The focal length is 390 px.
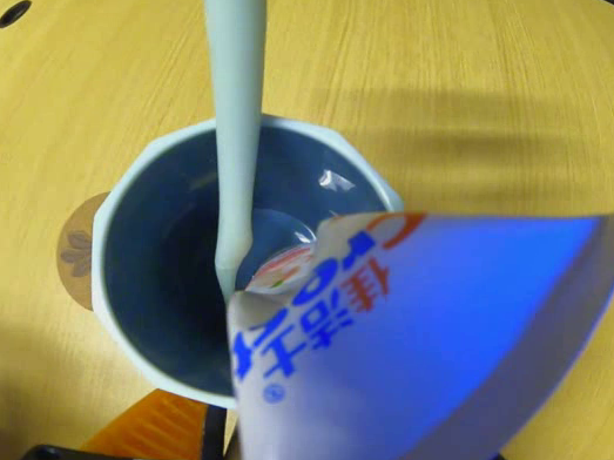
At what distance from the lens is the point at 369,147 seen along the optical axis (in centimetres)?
21.8

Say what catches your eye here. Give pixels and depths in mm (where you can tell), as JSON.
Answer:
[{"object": "coaster", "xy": [75, 252], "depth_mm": 204}, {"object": "table", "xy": [465, 51], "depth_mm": 237}, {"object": "toothpaste", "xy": [406, 356]}, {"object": "cup", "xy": [183, 262]}, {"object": "toothbrush", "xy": [233, 39]}]

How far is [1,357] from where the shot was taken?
0.193 metres

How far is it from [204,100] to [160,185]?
0.522 ft

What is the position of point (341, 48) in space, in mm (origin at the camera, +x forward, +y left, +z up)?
(238, -28, 144)

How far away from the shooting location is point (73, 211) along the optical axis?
0.212 meters

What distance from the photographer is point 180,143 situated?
0.291 ft

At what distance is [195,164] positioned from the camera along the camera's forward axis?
99 millimetres

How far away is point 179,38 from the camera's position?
0.809 ft

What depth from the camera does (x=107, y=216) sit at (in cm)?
8.7

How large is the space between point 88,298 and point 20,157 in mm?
146

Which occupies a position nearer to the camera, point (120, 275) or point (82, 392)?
point (120, 275)

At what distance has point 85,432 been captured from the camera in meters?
0.181

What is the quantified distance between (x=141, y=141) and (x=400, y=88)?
17.7cm

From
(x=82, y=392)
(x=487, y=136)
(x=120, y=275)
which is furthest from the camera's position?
(x=487, y=136)

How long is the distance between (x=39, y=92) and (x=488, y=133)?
35.4 centimetres

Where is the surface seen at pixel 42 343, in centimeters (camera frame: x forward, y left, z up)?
(19.3, 16.9, -9.0)

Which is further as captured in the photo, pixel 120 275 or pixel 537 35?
pixel 537 35
